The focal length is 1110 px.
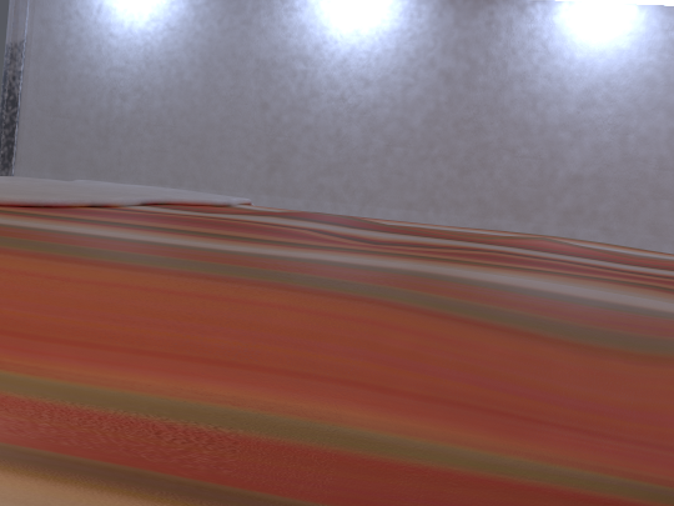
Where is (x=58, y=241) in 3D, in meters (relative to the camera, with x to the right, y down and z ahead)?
(-0.35, -0.01, 1.40)

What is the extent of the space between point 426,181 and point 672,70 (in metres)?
0.99

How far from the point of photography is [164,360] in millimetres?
1154

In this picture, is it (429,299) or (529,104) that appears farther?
(529,104)

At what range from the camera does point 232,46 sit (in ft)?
14.6

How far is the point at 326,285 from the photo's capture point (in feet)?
4.07

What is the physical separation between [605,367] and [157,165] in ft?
11.9

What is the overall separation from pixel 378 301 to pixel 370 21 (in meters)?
3.20

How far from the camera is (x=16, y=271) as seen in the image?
4.26 feet

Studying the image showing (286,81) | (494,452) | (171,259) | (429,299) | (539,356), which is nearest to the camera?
(494,452)

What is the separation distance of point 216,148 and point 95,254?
10.4 feet

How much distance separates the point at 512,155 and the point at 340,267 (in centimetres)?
286

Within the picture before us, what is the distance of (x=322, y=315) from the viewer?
1.18 meters

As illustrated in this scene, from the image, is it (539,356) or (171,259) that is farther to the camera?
(171,259)

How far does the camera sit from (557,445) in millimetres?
1034

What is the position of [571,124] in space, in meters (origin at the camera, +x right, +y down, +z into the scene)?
(0.86, -0.47, 4.03)

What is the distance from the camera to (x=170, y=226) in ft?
5.78

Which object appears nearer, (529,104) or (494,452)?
(494,452)

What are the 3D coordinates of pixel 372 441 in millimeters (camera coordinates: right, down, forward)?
(34, 180, 1071)

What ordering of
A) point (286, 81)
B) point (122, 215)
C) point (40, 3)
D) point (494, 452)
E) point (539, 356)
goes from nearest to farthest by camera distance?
point (494, 452), point (539, 356), point (122, 215), point (286, 81), point (40, 3)

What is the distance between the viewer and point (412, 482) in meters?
1.06

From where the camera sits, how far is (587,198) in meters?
4.03
